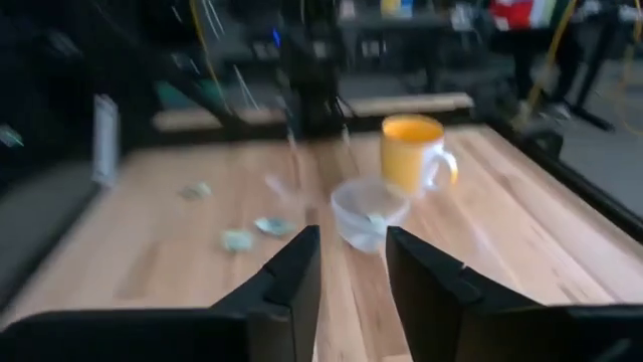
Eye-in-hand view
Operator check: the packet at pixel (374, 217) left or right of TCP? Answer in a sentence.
Relative to the gripper, the packet at pixel (374, 217) is on the right.
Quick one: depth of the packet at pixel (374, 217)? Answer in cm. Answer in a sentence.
The depth of the packet at pixel (374, 217) is 37.8 cm.
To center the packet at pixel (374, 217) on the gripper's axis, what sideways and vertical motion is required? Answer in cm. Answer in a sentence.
To center the packet at pixel (374, 217) on the tool axis, the gripper moves 4.5 cm to the right and 11.5 cm down.
